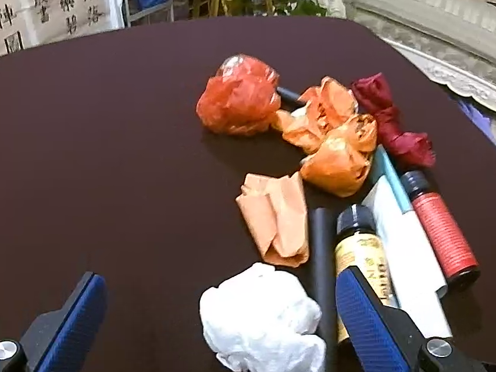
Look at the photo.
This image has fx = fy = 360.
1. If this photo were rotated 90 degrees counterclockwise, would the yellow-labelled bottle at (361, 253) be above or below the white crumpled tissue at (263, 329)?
Above.
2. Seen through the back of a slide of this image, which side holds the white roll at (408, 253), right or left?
Left.
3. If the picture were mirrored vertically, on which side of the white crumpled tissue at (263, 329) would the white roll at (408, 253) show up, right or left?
Right.
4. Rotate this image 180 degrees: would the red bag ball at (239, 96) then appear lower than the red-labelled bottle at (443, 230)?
Yes.
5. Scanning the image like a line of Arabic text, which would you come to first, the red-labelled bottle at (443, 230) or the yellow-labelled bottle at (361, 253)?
The red-labelled bottle.
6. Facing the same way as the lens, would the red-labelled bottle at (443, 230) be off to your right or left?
Right.
